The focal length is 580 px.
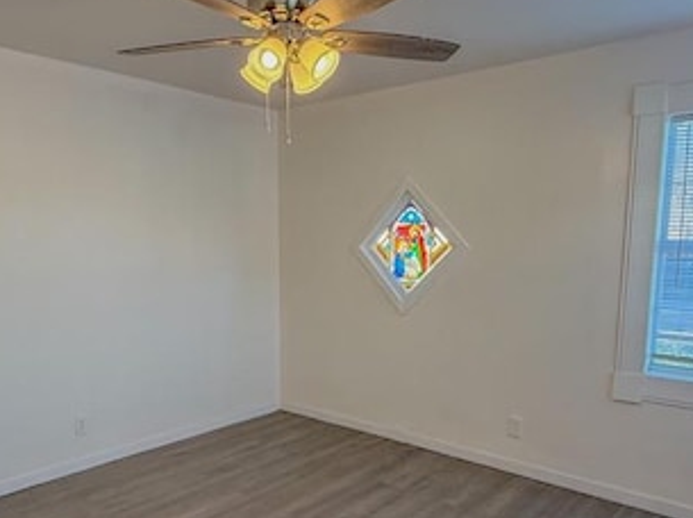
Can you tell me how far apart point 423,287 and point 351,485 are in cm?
147

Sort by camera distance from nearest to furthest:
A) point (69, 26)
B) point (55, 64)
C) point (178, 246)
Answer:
point (69, 26) → point (55, 64) → point (178, 246)

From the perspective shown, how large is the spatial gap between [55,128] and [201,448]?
2.33 meters

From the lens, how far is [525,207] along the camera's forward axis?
372cm

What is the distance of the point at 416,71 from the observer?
12.7ft

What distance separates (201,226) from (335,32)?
2.57m

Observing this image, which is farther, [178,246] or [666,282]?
[178,246]

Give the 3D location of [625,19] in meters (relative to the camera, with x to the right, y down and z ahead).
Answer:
(1.32, -1.11, 3.02)

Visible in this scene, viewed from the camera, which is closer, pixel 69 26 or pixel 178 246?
pixel 69 26

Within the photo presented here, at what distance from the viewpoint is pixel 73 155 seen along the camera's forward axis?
3.66m

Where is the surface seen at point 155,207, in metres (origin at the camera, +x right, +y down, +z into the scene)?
(-1.35, -0.33, 4.12)

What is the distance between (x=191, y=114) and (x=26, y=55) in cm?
116

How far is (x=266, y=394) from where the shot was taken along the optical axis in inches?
198

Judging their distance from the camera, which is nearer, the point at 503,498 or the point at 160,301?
the point at 503,498

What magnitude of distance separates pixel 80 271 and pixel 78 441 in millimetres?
1122

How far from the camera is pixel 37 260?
349cm

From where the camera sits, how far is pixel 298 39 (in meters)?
2.12

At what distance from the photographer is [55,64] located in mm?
3551

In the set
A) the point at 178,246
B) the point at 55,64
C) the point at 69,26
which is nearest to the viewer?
the point at 69,26

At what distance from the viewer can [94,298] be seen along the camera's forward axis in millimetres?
3777

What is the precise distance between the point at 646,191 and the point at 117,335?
11.0 ft

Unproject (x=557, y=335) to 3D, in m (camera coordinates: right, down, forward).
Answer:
(1.27, 0.49, 3.58)

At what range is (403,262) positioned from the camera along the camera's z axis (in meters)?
4.33
